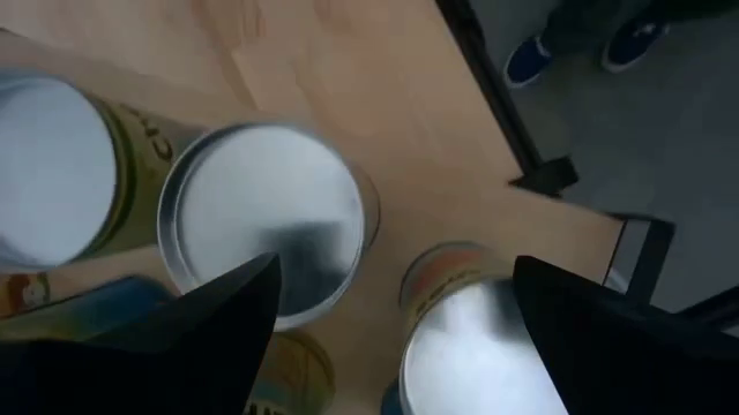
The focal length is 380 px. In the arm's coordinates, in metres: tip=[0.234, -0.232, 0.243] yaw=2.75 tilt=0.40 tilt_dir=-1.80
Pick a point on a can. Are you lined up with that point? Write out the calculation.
Can: pixel (266, 194)
Where the gripper would land: (403, 253)
Gap right in the picture ≈ -0.045 m
Gap up in the picture ≈ 0.026 m
Picture right, in the arm's axes = (cos(yaw), sin(yaw)) = (cos(2.75), sin(2.75)) = (-0.924, 0.382)
Picture up, in the arm's axes = (-sin(yaw), cos(yaw)) = (-0.382, -0.924)
Move = gap right × picture right + gap up × picture up = -0.045 × (-0.924, 0.382) + 0.026 × (-0.382, -0.924) = (0.032, -0.041) m
New position = tip + move = (0.234, -0.232) + (0.032, -0.041) = (0.266, -0.273) m
Distance to move = √(0.032² + (-0.041)²) = 0.052 m
Lined up (within 0.02 m)? 0.052 ≥ 0.02, so no
